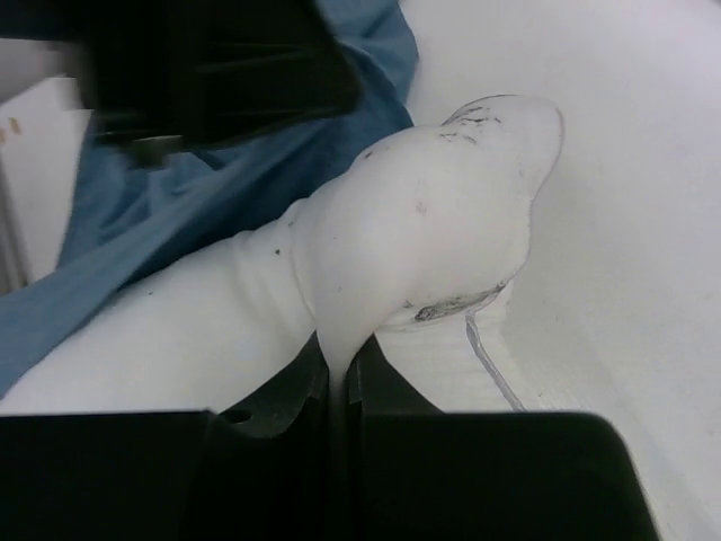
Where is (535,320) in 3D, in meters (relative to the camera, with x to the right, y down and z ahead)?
(0.130, 0.035, 0.334)

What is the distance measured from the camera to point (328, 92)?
16.0 cm

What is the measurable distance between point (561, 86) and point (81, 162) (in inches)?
18.82

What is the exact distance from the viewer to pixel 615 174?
1.184 feet

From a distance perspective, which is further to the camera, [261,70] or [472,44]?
[472,44]

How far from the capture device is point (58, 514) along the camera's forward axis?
30 mm

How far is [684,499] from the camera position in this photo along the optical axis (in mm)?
280

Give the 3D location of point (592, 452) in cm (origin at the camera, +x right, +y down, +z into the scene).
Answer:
(1.7, 1.3, 3.2)

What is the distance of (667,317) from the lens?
31.8cm

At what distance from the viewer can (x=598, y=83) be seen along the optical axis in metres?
0.39

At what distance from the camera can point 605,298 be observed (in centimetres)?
33.0

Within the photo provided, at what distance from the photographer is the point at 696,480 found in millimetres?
282

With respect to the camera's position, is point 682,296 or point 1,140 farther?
point 1,140

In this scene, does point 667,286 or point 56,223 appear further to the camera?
point 56,223

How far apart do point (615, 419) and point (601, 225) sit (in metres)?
0.15

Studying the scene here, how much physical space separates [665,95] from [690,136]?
0.04 metres

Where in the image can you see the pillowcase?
(237, 186)

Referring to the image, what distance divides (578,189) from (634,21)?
0.19 meters
